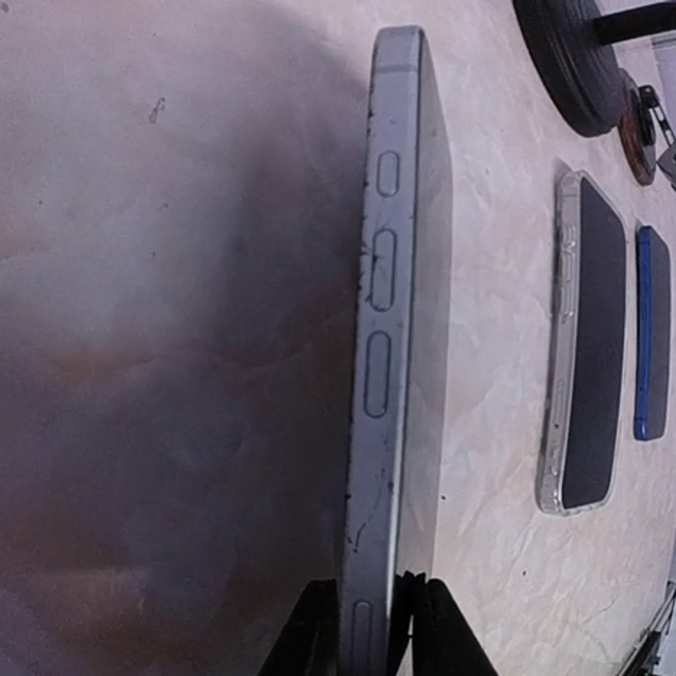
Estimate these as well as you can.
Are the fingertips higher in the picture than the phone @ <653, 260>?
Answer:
no
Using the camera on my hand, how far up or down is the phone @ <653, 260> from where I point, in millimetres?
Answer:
4 up
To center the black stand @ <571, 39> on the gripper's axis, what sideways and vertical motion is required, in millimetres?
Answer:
99 right; 132 up
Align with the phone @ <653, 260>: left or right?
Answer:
right
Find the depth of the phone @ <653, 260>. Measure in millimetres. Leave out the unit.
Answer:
310
